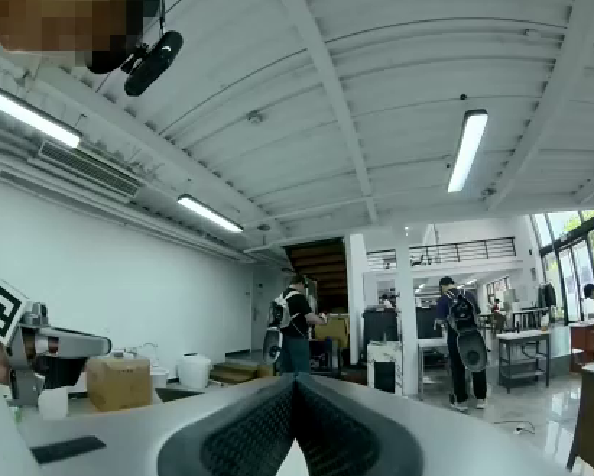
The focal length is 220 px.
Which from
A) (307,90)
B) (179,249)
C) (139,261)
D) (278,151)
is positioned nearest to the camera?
(307,90)

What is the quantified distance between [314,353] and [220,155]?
3.24 meters

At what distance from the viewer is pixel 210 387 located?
9.609 ft

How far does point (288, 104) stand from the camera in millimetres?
1699

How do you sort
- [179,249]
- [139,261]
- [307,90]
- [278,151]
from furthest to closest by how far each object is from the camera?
[179,249]
[139,261]
[278,151]
[307,90]

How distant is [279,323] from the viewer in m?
2.60

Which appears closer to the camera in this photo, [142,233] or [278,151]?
[278,151]

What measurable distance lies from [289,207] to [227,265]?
6.903 ft

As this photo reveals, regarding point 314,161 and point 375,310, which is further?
point 375,310

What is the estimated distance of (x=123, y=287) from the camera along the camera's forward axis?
2484 millimetres

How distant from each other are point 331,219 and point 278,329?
2.04m

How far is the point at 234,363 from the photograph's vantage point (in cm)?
365.3

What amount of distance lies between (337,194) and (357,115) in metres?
1.31

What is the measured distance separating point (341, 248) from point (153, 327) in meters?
3.58

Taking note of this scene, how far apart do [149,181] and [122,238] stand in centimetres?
99.3

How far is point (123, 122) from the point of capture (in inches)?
59.68

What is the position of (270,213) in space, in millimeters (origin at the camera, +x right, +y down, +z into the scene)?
(-425, -407, 3550)

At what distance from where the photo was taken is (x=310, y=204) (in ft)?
10.83

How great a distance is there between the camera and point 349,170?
248.4 centimetres

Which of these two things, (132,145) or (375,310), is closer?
(132,145)

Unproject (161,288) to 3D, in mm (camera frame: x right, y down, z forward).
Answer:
(-2154, 753, 3028)

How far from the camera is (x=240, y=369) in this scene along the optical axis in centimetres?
343.2

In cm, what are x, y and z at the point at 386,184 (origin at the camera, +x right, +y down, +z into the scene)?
(116.8, -72.0, 272.7)
